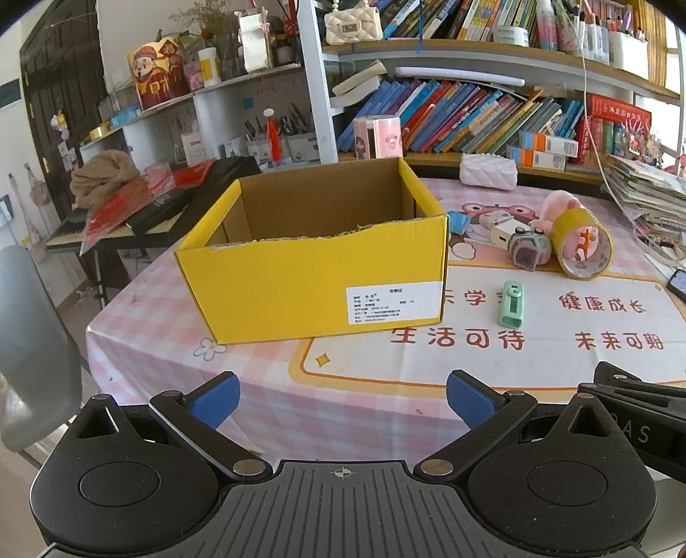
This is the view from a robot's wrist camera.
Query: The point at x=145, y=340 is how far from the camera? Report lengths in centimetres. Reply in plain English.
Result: The point at x=145, y=340 lies at roughly 34.3 centimetres from the camera.
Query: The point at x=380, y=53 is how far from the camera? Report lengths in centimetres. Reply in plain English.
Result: The point at x=380, y=53 lies at roughly 62.4 centimetres from the camera.
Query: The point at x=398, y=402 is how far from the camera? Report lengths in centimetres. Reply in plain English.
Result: The point at x=398, y=402 lies at roughly 24.8 centimetres from the camera.
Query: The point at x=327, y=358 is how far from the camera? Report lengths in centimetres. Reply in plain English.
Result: The point at x=327, y=358 lies at roughly 29.4 centimetres from the camera.
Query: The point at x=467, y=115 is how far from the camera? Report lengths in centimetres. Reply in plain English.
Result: The point at x=467, y=115 lies at roughly 63.1 centimetres from the camera.
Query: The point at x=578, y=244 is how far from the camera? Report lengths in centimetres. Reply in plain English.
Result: The point at x=578, y=244 lies at roughly 34.3 centimetres from the camera.
